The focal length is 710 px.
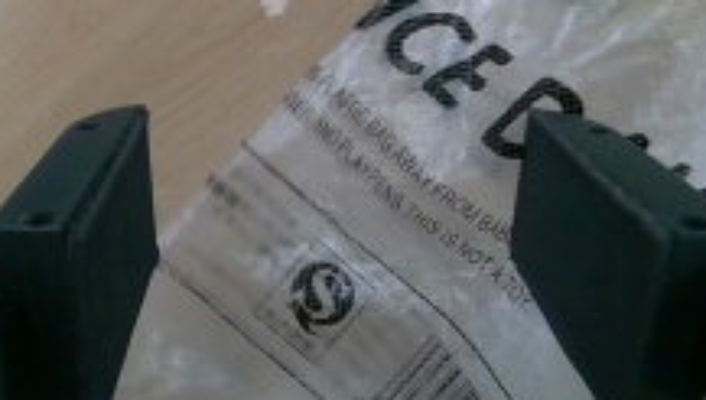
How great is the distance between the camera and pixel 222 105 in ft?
0.937

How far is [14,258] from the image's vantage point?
0.075 m

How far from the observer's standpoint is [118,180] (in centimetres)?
9.3

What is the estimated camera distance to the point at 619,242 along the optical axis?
0.084 meters

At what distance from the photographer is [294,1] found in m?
0.313

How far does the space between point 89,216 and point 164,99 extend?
8.42 inches

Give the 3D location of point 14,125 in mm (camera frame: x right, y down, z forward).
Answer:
(-139, -31, 278)

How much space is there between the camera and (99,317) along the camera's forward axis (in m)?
0.086

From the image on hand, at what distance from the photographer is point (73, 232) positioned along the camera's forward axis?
78 millimetres

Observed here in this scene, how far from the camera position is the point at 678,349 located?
0.081m

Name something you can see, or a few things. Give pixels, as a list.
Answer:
- printed bag (388, 330)

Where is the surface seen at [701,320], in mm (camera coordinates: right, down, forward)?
(38, 13, 80)

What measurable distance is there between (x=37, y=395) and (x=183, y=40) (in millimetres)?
240

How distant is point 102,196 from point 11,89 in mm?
233

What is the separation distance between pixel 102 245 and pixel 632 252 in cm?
6.2
